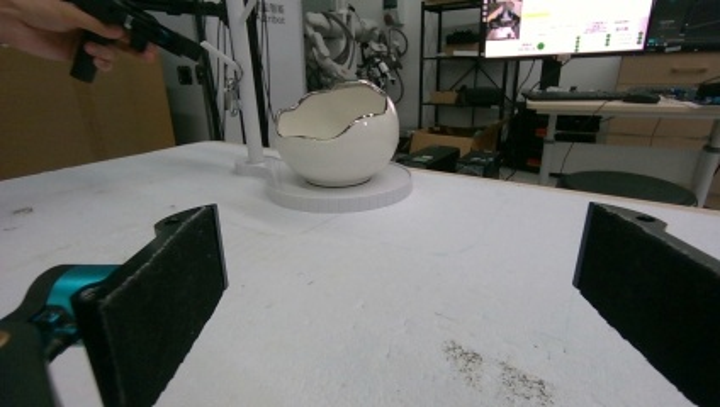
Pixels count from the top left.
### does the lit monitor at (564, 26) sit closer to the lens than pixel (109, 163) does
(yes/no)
no

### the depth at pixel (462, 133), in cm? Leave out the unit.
276.3

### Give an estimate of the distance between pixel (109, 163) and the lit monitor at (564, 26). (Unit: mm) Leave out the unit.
1608

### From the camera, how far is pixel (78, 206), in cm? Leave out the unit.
39.9

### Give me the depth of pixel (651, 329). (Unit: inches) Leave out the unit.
2.9

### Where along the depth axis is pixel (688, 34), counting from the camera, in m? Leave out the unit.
1.306

